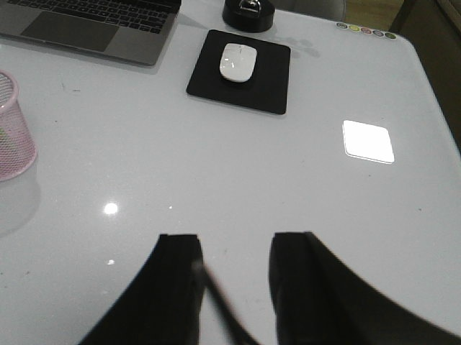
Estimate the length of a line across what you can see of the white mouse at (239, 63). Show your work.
Actual size ≈ 5.7 cm
Opposite edges: (221, 59), (253, 67)
Apparent size = √((253 - 221)² + (67 - 59)²) = 33 px
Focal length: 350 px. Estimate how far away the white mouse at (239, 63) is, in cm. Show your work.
Distance = focal length · actual size / apparent size = 350 · 5.7 / 33 = 60.5 cm
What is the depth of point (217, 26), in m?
0.713
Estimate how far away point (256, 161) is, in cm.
49.6
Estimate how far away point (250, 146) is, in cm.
51.3
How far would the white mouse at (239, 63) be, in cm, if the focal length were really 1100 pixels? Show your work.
Distance = focal length · actual size / apparent size = 1100 · 5.7 / 33 = 190.0 cm
